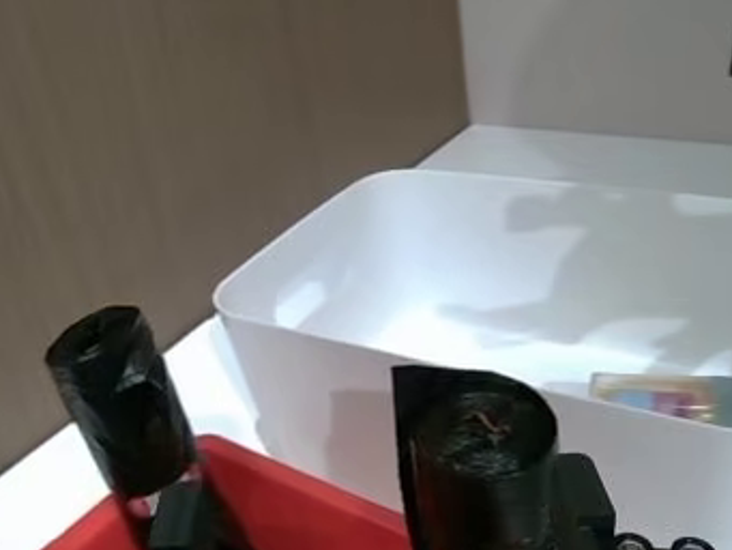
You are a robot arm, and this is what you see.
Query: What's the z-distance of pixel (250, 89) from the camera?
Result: Approximately 0.668 meters.
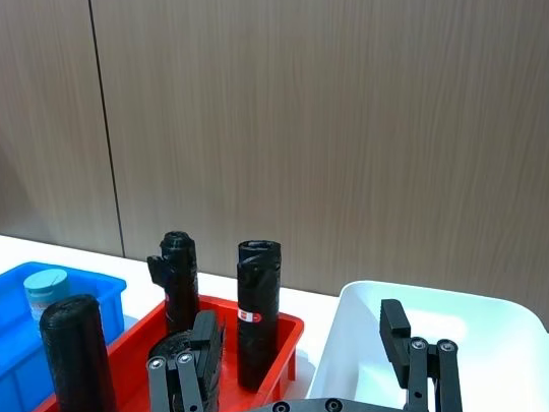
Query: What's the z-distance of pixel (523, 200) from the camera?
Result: Approximately 0.501 meters.
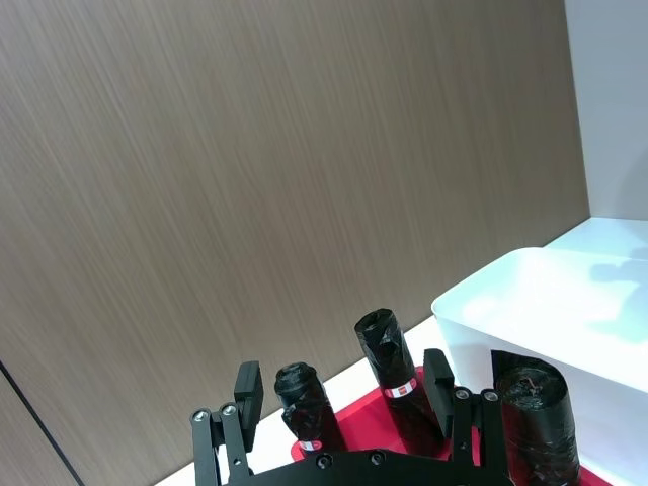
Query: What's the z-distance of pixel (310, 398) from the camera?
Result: Approximately 0.357 meters.
